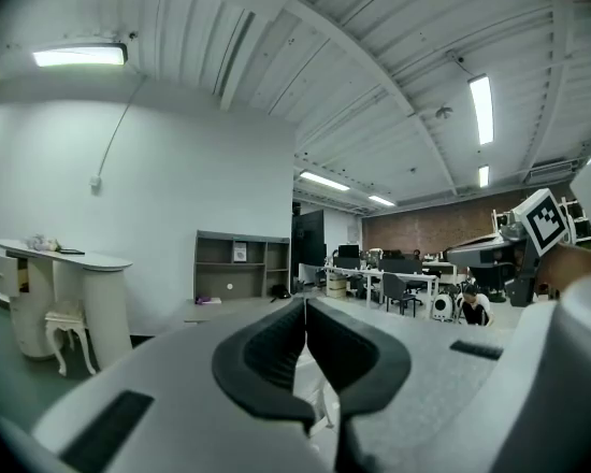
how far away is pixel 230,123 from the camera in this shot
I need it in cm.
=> It's roughly 148.5 cm from the lens.
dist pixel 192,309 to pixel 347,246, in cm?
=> Looks like 301.1 cm.
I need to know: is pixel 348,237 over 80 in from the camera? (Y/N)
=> Y.
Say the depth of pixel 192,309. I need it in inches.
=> That's 41.4 in.
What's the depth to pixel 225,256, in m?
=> 1.423 m.
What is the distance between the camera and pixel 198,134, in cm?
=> I'd estimate 131.0 cm.
